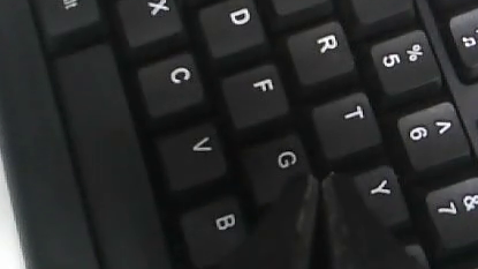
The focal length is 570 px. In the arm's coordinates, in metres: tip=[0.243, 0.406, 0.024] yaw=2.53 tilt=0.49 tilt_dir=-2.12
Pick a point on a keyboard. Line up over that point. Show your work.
Keyboard: at (233, 16)
Going straight down, the gripper lands at: (319, 237)
Error right in the image: about -0.023 m
Error up in the image: about 0.054 m
Image right, in the arm's axes = (cos(yaw), sin(yaw)) = (cos(2.53), sin(2.53)) = (-0.819, 0.574)
Image up, in the arm's axes = (-sin(yaw), cos(yaw)) = (-0.574, -0.819)
Move = error right * image right + error up * image up = -0.023 * (-0.819, 0.574) + 0.054 * (-0.574, -0.819) = (-0.012, -0.057) m
New position = tip + move = (0.243, 0.406) + (-0.012, -0.057) = (0.231, 0.349) m
Distance to move = sqrt((-0.012)^2 + (-0.057)^2) = 0.058 m
Lined up before the move (within 0.02 m)? 0.058 >= 0.02, so no
